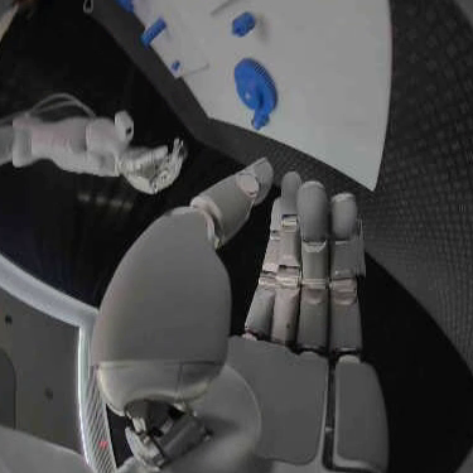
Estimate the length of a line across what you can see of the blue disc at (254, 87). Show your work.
Real span ~ 6.5 cm
Opposite edges: (242, 60), (269, 117)
Apparent span = sqrt((269 - 242)**2 + (117 - 60)**2) = 63 px
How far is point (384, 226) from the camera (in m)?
0.16
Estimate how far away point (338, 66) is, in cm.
8.7
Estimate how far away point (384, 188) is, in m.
0.13
